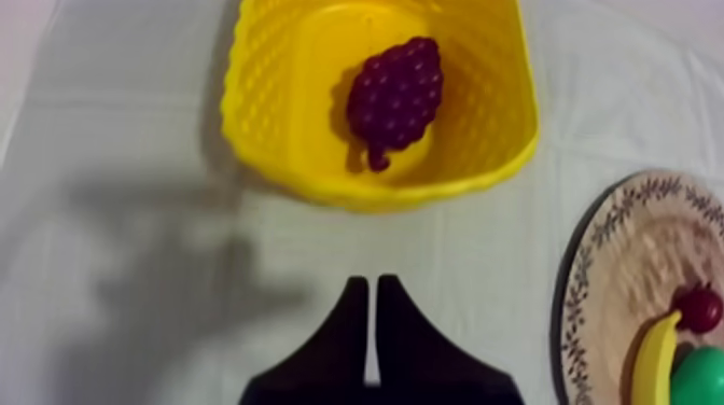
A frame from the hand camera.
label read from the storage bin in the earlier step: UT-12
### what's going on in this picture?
a dark gripper is pointed toward a basket with a toy bunch of grapes in it, and a round wooden board with a banana and other fruit-like items sits off to the right.

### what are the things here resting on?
a pale, whitish cloth

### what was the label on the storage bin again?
the storage bin's label was UT-12.

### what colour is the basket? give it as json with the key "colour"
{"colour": "yellow"}

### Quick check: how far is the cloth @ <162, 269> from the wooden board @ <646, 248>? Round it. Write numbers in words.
eighteen inches

